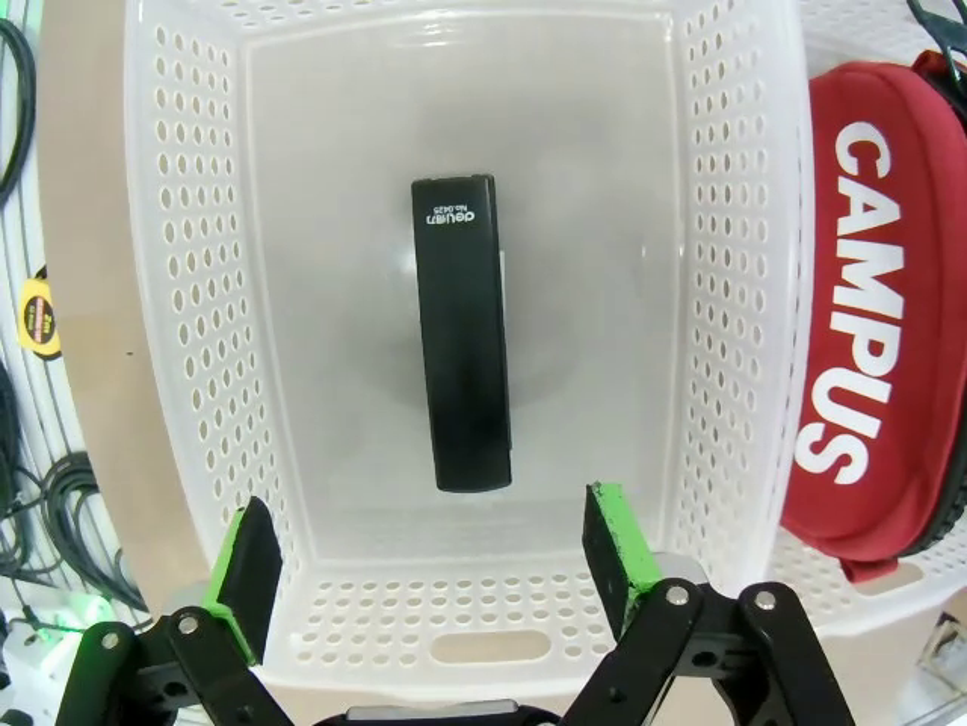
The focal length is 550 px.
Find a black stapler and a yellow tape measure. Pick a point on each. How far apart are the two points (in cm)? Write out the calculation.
Black stapler: pixel (461, 327), depth ≈ 18.8 cm
Yellow tape measure: pixel (38, 313), depth ≈ 32.7 cm
Difference in the image plane ≈ 34.4 cm
Depth difference = 32.7 - 18.8 = 13.9 cm
Distance = sqrt(difference in the image plane^2 + depth difference^2) = sqrt(34.4^2 + 13.9^2) = 37.1 cm
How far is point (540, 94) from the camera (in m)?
0.20
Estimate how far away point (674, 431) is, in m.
0.24
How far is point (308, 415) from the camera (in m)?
0.24
